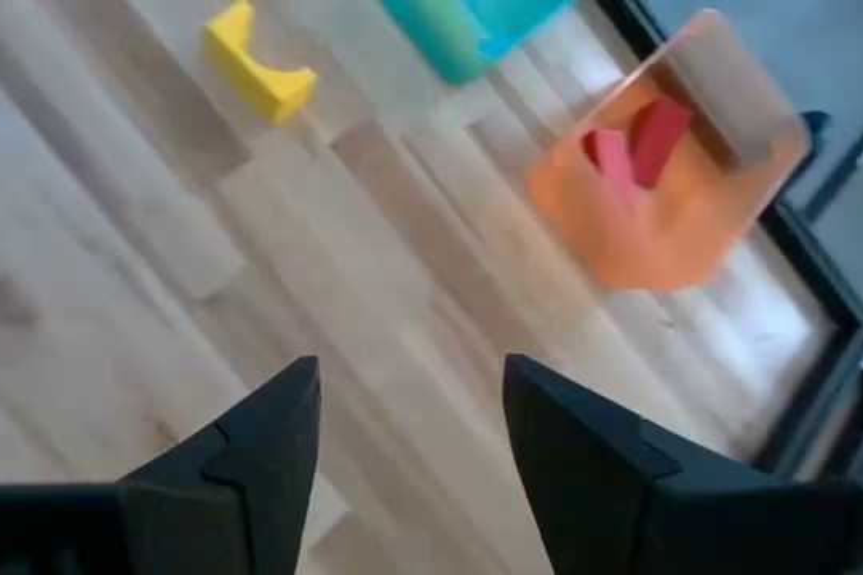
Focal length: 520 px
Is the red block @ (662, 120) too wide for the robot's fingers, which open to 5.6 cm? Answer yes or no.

No

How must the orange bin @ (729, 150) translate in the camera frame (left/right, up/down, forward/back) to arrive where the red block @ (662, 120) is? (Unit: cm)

left 6.7; up 1.8; back 2.0

